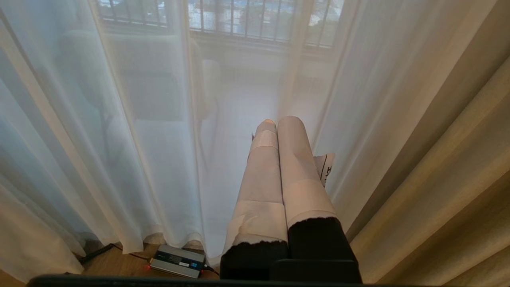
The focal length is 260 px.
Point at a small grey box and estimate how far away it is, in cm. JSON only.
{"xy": [177, 261], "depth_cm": 110.0}
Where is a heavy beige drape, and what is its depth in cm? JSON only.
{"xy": [458, 159], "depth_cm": 47.0}
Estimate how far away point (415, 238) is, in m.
0.58
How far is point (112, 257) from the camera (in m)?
1.10
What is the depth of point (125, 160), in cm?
78.4
